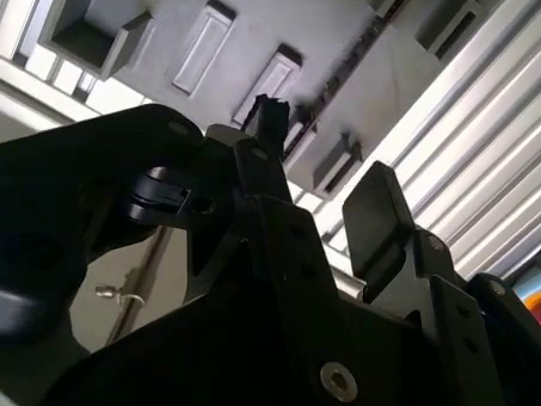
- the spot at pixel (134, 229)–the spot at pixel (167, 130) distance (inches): 1
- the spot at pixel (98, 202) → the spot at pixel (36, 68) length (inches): 10
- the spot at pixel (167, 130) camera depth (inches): 4
